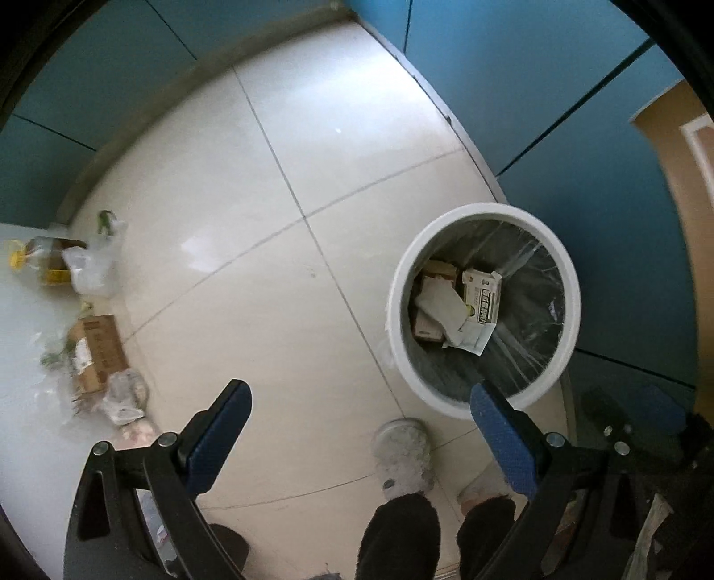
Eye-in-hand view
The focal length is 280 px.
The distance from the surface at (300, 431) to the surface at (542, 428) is 606 mm.
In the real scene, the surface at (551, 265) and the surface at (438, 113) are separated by 459 mm, point to point.
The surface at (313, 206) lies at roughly 529 mm from the camera.
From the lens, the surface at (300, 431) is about 549 mm away.
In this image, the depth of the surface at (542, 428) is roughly 519 mm.
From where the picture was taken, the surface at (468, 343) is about 403 mm away.
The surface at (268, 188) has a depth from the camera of 533 mm.
